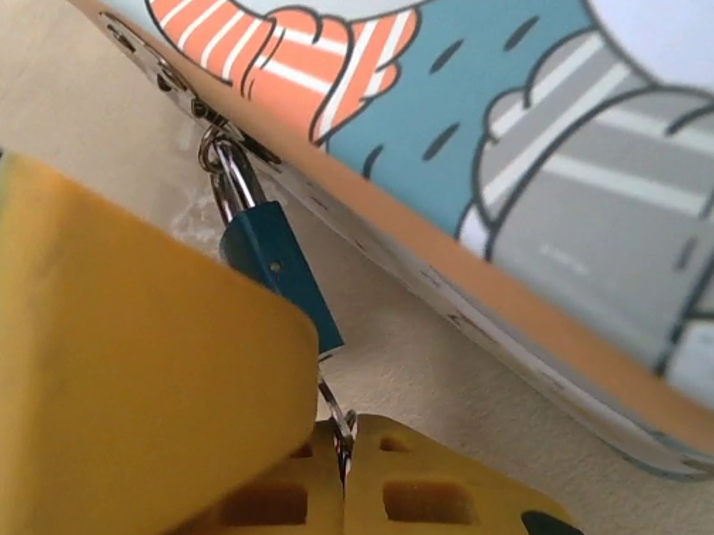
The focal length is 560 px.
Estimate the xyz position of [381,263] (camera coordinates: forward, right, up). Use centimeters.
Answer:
(12.5, 0.5, 0.1)

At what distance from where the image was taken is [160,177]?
178 millimetres

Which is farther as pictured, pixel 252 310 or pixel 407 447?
pixel 407 447

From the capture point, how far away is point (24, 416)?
37mm

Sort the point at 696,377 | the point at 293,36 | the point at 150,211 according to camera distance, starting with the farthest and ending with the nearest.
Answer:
the point at 150,211
the point at 293,36
the point at 696,377

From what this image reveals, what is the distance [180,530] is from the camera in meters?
0.061

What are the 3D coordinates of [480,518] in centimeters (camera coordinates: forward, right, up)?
(6.5, 1.4, -2.9)

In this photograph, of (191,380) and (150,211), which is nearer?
(191,380)

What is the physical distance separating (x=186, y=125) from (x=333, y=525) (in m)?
0.150

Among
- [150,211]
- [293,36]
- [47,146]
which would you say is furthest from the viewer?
[47,146]

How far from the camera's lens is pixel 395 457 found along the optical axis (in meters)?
0.079

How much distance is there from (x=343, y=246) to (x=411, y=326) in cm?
2.8

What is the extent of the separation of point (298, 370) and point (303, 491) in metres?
0.019

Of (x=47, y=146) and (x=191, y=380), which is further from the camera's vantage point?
(x=47, y=146)

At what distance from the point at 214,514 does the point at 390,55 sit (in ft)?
0.177

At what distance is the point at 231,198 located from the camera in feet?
0.343

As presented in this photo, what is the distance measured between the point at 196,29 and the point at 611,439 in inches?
3.52

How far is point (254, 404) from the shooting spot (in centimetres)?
5.8

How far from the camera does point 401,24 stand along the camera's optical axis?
54 mm

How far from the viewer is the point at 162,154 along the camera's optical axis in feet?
0.596

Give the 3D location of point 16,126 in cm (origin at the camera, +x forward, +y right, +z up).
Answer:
(22.7, -14.3, 5.9)

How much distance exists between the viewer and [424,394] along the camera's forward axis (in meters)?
0.120
